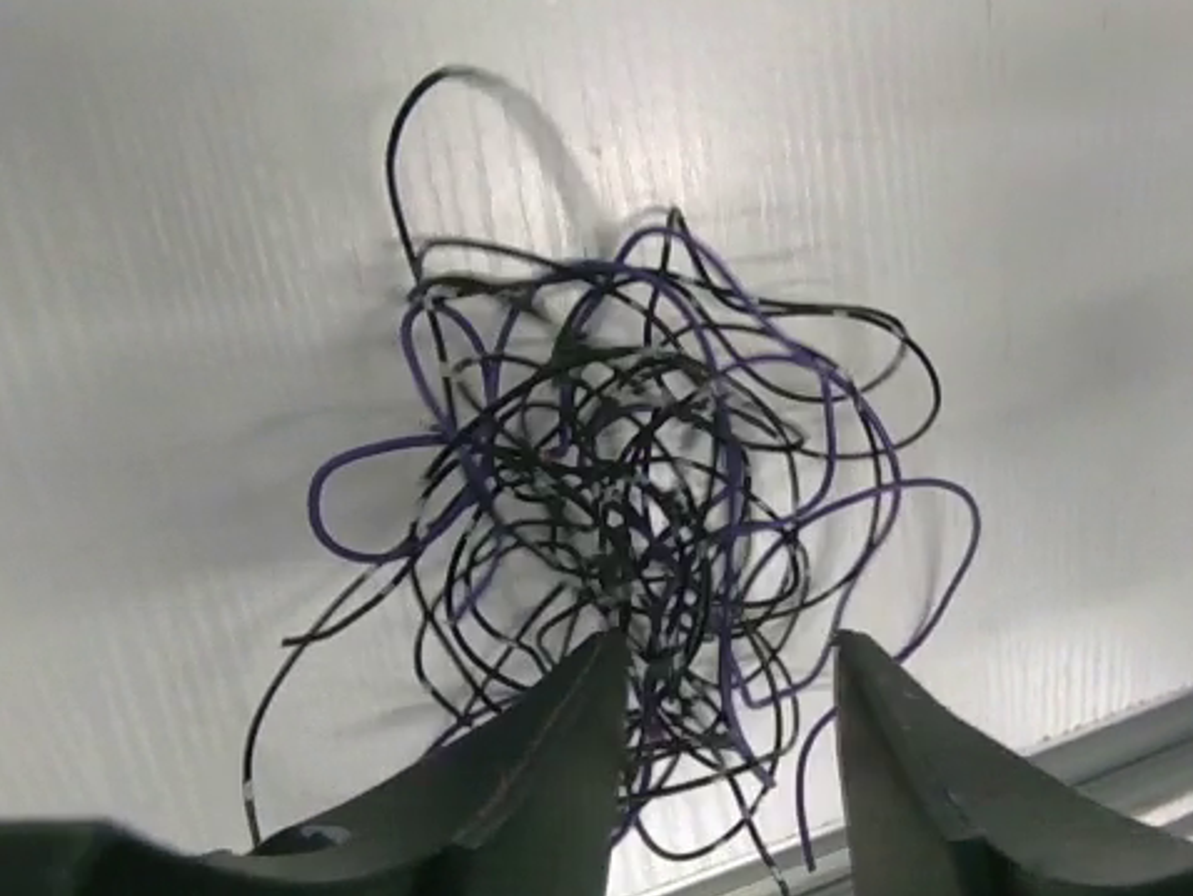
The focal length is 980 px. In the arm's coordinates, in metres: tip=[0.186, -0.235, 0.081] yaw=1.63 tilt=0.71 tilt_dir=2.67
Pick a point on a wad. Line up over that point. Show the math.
Wad: at (635, 502)
Going straight down, the gripper lands at: (603, 537)
Error right in the image ~ 0.007 m
Error up in the image ~ 0.007 m
Image right, in the arm's axes = (cos(yaw), sin(yaw)) = (cos(1.63), sin(1.63)) = (-0.059, 0.998)
Image up, in the arm's axes = (-sin(yaw), cos(yaw)) = (-0.998, -0.059)
Move = error right * image right + error up * image up = 0.007 * (-0.059, 0.998) + 0.007 * (-0.998, -0.059) = (-0.007, 0.007) m
Goal = tip + move = (0.186, -0.235) + (-0.007, 0.007) = (0.179, -0.228) m
Length of the move = sqrt((-0.007)**2 + 0.007**2) = 0.010 m
Lined up to begin with (within 0.02 m)? 0.010 < 0.02, so yes
